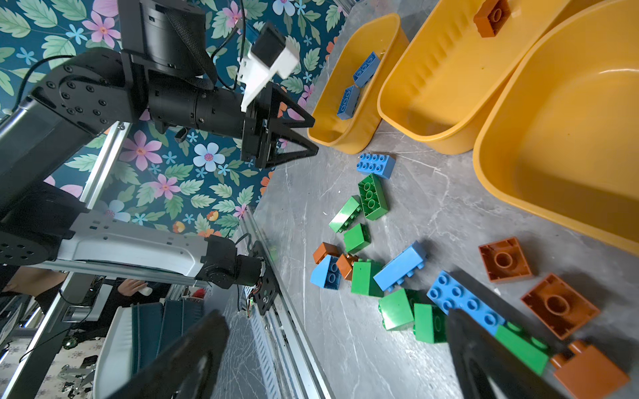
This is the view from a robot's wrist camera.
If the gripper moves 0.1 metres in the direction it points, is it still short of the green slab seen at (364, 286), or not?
Yes.
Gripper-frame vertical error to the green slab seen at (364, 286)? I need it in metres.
In gripper coordinates, the vertical correction needed to align with the green slab seen at (364, 286) is 0.144 metres down.
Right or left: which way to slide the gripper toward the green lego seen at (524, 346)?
Right, I think.
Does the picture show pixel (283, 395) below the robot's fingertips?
Yes.
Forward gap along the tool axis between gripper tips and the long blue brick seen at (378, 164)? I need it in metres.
Still 0.280 metres.
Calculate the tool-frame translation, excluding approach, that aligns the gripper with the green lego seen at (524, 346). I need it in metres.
To line the gripper up with the green lego seen at (524, 346) in its own frame, it should move 0.144 metres to the right and 0.084 metres down.
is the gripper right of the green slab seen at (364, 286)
No.
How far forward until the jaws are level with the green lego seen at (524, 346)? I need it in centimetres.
Roughly 3.7 centimetres ahead of the tips.
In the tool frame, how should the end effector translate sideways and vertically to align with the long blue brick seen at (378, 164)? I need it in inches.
You'd move 3.0 inches to the right and 1.5 inches down.
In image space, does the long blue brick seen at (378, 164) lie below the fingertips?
No.
